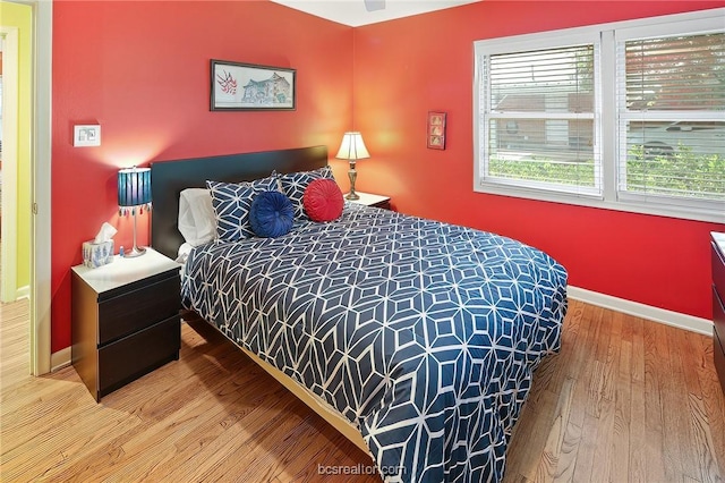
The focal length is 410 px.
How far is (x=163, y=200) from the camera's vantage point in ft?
9.51

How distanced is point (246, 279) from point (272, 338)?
0.40 meters

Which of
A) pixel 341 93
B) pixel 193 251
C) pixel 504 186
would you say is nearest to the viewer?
pixel 193 251

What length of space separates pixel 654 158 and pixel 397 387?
2.71 meters

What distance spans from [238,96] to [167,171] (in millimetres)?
916

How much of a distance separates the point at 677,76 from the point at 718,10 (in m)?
0.40

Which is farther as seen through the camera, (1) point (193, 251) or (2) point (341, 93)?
(2) point (341, 93)

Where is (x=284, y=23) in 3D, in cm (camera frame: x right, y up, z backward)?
(-69, 195, -368)

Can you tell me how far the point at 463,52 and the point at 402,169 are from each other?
1.25m

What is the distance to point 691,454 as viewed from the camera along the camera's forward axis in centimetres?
185

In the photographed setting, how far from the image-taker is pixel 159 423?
6.75 feet

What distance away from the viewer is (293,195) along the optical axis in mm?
3234

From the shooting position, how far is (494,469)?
159 centimetres

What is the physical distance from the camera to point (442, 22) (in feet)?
12.5

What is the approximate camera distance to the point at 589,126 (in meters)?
3.20

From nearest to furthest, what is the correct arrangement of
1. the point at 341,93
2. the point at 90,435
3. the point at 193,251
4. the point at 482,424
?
the point at 482,424
the point at 90,435
the point at 193,251
the point at 341,93

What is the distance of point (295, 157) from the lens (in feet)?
12.8

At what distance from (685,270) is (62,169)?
4106mm

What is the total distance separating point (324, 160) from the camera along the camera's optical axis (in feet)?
13.9

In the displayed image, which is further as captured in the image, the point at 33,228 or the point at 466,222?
the point at 466,222

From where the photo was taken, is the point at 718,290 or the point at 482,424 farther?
the point at 718,290

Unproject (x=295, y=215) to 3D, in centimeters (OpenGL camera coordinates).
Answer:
(-52, 19, -315)

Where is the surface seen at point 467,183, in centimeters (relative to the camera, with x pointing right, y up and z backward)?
(100, 56, -392)
